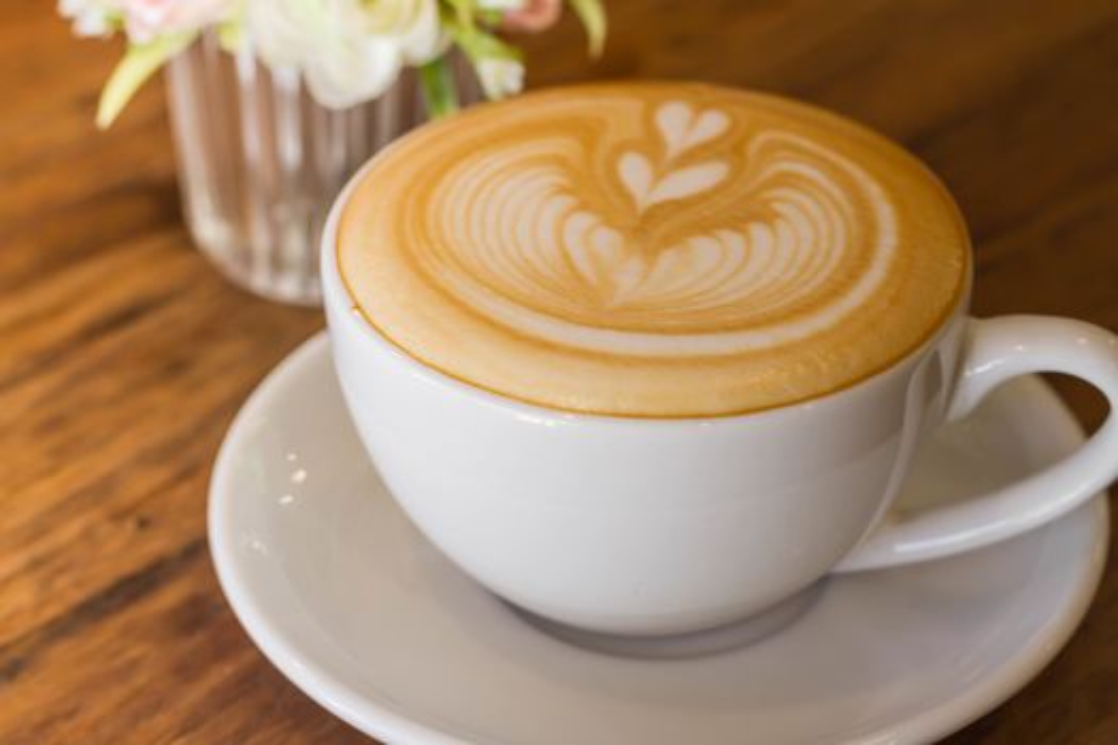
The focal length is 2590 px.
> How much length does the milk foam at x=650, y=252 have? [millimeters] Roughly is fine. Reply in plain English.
I'd put the milk foam at x=650, y=252 at 102 millimetres.
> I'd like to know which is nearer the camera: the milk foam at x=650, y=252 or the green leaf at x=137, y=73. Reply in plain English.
The milk foam is the nearer one.
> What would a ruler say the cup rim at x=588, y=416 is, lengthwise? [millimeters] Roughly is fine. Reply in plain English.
close to 98 millimetres
